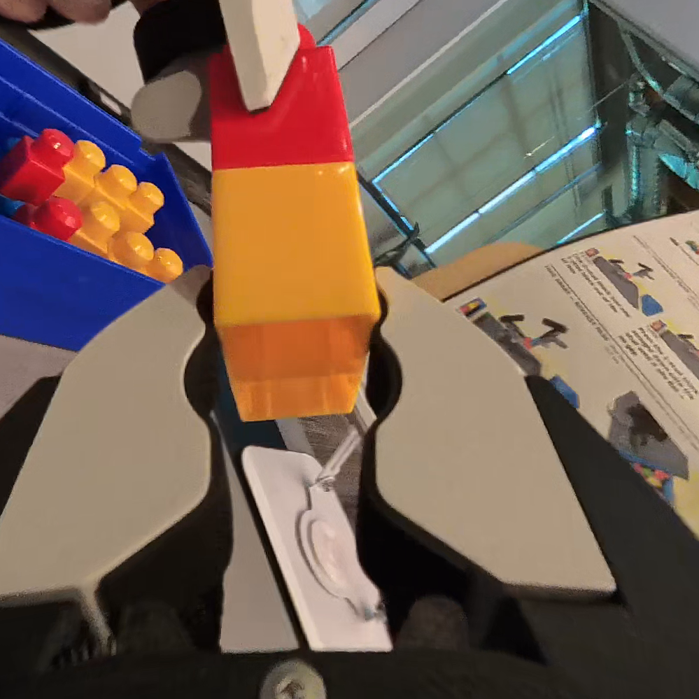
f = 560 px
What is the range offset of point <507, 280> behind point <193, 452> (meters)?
0.456 m farther.

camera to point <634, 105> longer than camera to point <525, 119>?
no

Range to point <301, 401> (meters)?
0.137 m, roughly.

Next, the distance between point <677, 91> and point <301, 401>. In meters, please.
Around 4.331 m.

